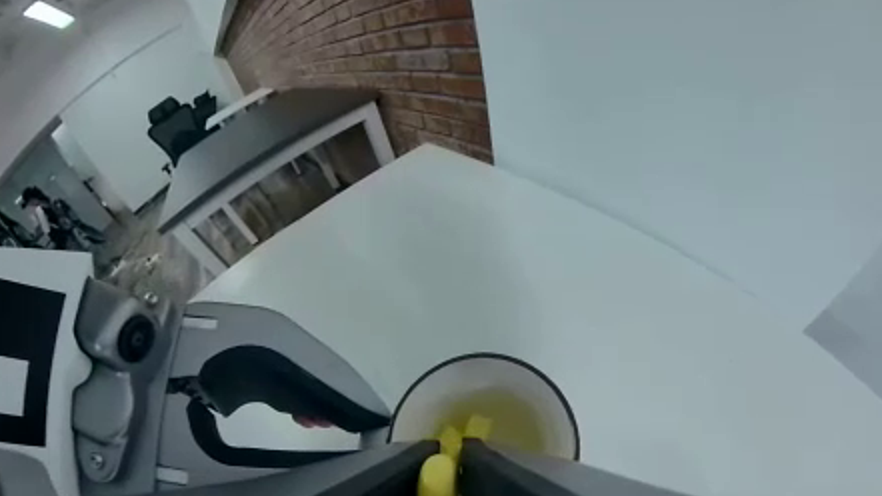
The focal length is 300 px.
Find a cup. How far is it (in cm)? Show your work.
Pixel: (515, 393)
Endpoints: (406, 393), (571, 411)
Apparent size = √((571 − 406)² + (411 − 393)²) = 166 px
True size ≈ 7.2 cm
Depth = focal length × true size / apparent size = 300 × 7.2 / 166 = 13.0 cm
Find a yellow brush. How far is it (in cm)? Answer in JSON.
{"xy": [443, 491], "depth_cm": 9.4}
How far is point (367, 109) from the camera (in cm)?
87.2
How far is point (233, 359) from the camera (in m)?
0.12
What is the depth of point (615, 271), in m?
0.26
